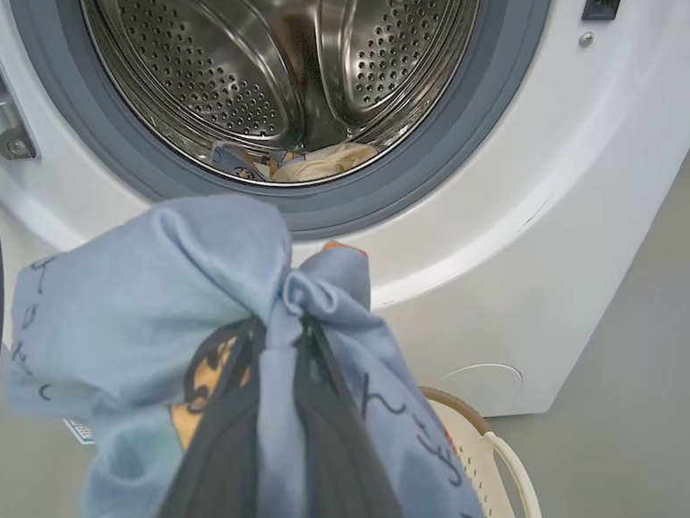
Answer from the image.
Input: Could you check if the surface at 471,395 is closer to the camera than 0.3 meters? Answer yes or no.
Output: No.
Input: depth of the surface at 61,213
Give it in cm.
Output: Roughly 30.4 centimeters.
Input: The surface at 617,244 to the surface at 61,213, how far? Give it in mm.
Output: Roughly 440 millimeters.
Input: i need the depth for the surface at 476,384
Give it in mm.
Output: Roughly 489 millimeters.
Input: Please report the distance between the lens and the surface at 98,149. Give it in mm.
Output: Roughly 281 millimeters.
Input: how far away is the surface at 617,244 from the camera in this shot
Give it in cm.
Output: Roughly 37.8 centimeters.
